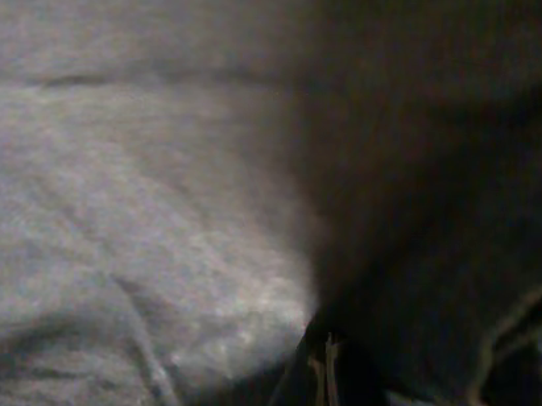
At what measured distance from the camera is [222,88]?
0.095m

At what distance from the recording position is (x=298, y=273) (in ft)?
0.349

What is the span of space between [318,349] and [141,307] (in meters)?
0.055

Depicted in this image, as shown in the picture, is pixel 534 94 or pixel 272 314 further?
pixel 272 314

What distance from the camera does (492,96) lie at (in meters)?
0.082

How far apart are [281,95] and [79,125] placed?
0.047 metres

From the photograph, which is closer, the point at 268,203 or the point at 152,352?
the point at 268,203

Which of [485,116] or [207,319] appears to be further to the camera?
[207,319]

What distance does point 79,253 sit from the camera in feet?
0.379

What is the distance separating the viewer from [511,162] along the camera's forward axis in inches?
3.41

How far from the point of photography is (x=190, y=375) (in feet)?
0.400

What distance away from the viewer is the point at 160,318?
0.385 ft

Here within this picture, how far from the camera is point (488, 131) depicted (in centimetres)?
8.5

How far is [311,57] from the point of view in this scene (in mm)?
88

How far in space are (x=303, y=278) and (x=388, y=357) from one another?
0.029 meters

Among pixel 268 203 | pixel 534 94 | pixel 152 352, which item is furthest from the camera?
pixel 152 352

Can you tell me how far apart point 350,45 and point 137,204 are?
62mm

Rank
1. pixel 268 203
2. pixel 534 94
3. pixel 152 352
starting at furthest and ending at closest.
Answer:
pixel 152 352 > pixel 268 203 > pixel 534 94

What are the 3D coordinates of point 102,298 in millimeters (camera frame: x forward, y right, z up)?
(119, -44, -25)

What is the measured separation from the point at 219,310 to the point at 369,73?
0.069m

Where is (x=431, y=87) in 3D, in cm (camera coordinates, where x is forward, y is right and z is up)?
(8.5, 3.3, 2.4)

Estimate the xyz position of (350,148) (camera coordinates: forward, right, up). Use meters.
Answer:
(0.094, 0.018, 0.012)
